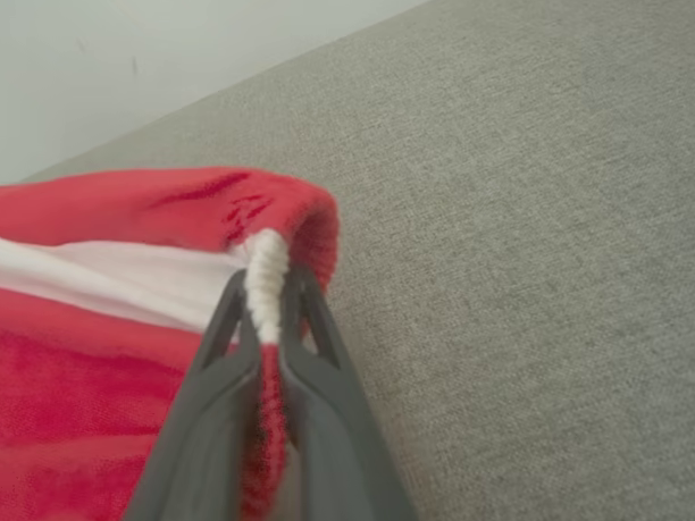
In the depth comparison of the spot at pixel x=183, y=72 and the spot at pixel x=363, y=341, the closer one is the spot at pixel x=363, y=341.
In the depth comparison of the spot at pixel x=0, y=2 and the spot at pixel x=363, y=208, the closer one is the spot at pixel x=363, y=208.
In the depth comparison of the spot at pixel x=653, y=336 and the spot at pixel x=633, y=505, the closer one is the spot at pixel x=633, y=505.
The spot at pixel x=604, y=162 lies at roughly 184 millimeters from the camera.
